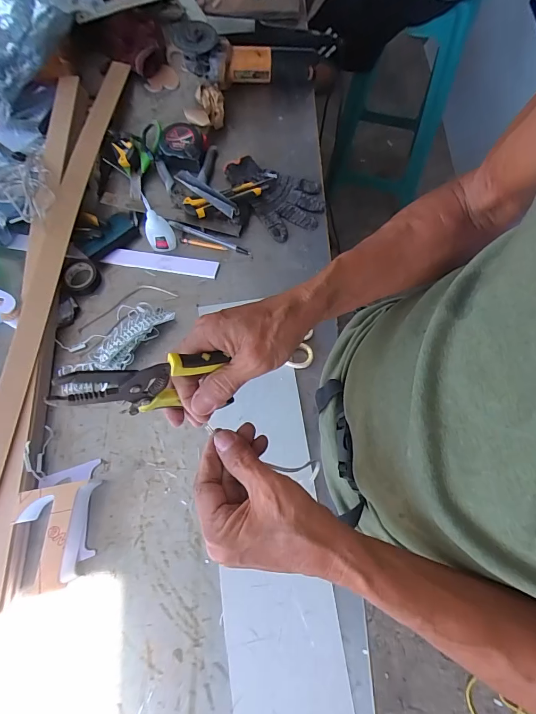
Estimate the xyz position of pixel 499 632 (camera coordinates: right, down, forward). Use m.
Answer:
(0.159, 0.190, 0.251)

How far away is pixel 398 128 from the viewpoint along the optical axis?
1602mm

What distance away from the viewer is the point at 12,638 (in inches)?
17.38

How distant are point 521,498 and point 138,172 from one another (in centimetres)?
73.9

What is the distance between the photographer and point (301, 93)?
758 mm

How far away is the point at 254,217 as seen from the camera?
0.66 meters

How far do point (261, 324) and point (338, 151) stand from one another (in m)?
1.55

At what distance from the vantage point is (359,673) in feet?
1.43

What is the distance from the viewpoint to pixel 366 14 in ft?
2.85

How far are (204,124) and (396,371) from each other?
0.63 meters

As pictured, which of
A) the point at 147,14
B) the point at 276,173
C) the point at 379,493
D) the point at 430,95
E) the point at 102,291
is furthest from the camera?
the point at 430,95

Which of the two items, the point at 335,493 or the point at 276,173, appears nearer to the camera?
the point at 335,493

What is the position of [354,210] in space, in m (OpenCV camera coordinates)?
(0.393, -0.664, 1.651)

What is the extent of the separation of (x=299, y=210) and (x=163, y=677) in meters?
0.71

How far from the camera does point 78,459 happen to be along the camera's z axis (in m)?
0.53

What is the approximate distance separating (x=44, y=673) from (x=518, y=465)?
1.849ft

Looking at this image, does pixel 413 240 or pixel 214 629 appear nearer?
pixel 413 240

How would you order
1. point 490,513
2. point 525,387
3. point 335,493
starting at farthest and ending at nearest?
1. point 335,493
2. point 490,513
3. point 525,387

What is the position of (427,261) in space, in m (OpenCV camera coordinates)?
(0.154, -0.092, 0.353)

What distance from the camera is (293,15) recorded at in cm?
83.7

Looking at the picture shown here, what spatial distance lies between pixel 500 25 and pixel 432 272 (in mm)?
1427

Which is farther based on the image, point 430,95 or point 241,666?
point 430,95

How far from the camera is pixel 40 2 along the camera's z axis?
0.58 m
